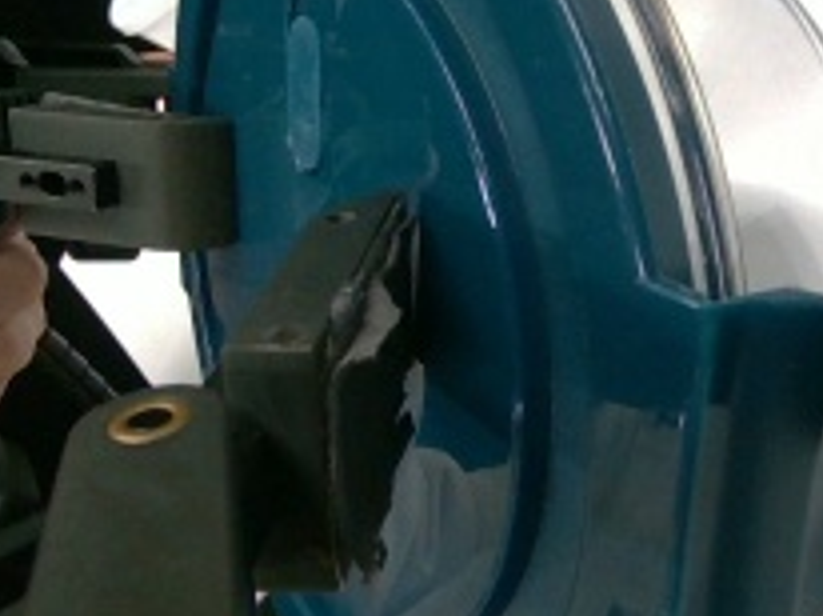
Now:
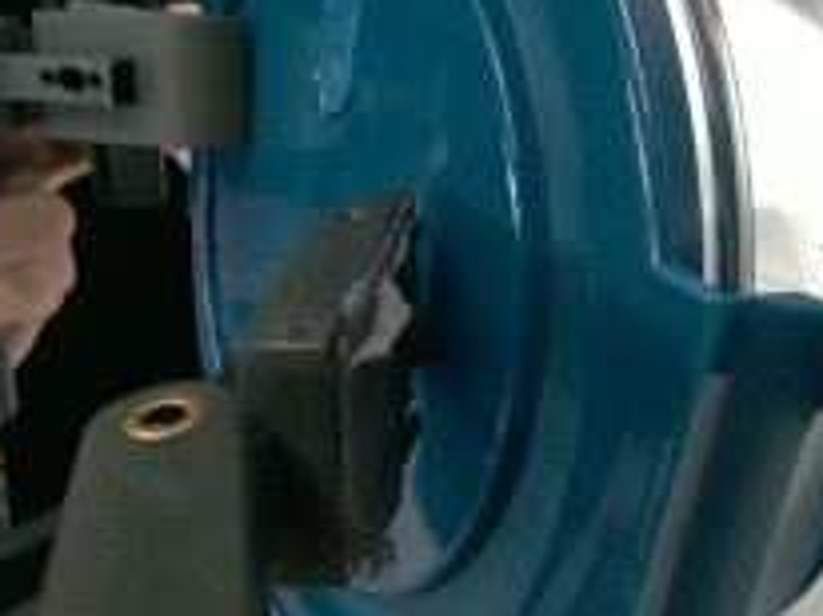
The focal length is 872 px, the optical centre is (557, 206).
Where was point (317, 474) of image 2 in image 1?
on the gripper
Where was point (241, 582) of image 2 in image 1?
on the gripper
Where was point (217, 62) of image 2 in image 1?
moved
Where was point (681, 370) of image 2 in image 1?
on the gripper
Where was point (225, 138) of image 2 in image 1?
moved
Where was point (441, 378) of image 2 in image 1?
moved
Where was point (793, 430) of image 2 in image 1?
on the gripper
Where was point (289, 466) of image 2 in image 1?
on the gripper
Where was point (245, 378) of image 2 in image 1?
on the gripper
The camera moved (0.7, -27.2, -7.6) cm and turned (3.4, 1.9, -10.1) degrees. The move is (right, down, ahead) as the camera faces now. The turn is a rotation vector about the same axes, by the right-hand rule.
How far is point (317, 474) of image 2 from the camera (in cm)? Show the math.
Match in image 1: it moves with the camera, so can't triangulate
Depth ≈ 6.8 cm
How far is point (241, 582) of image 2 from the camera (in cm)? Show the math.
Match in image 1: it moves with the camera, so can't triangulate
Depth ≈ 4.9 cm
